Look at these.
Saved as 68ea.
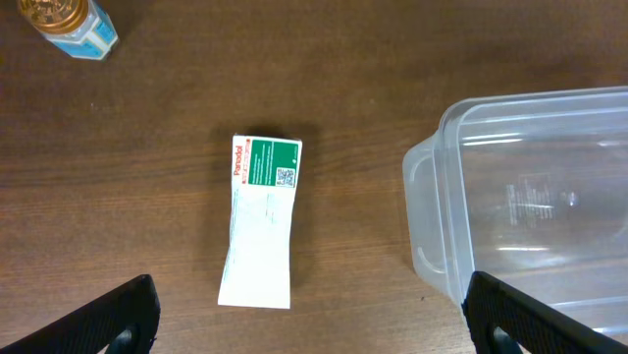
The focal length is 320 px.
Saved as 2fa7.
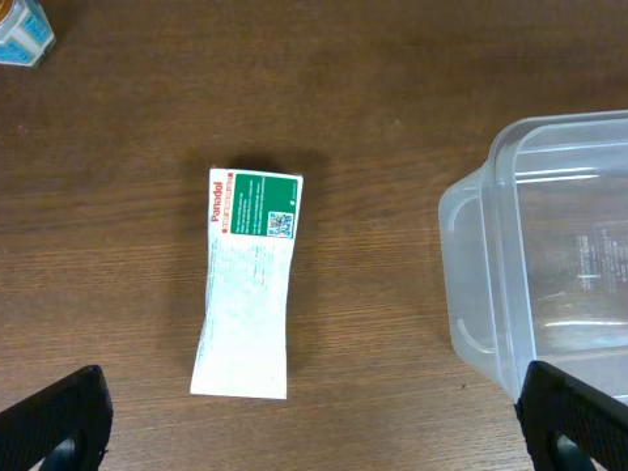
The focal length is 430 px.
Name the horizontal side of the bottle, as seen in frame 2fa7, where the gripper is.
right
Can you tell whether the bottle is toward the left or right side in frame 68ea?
left
